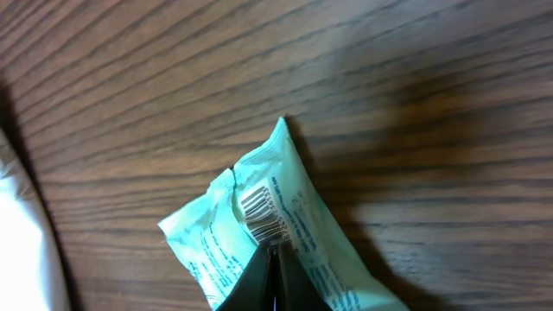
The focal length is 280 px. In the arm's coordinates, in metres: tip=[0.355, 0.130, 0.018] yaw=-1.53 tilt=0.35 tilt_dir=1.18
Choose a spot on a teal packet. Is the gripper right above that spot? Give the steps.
Teal packet: at (260, 204)
Going straight down, the gripper lands at: (293, 220)
Offset right in the picture ≈ -0.008 m
Offset up in the picture ≈ 0.014 m
Picture right, in the arm's axes = (cos(yaw), sin(yaw)) = (cos(-1.53), sin(-1.53)) = (0.041, -0.999)
Picture up, in the arm's axes = (-sin(yaw), cos(yaw)) = (0.999, 0.041)
Move = offset right × picture right + offset up × picture up = -0.008 × (0.041, -0.999) + 0.014 × (0.999, 0.041) = (0.014, 0.009) m
Goal = tip + move = (0.355, 0.130) + (0.014, 0.009) = (0.369, 0.139) m
Length of the move = √(0.014² + 0.009²) = 0.017 m
Lined up (within 0.02 m)? 0.017 < 0.02, so yes
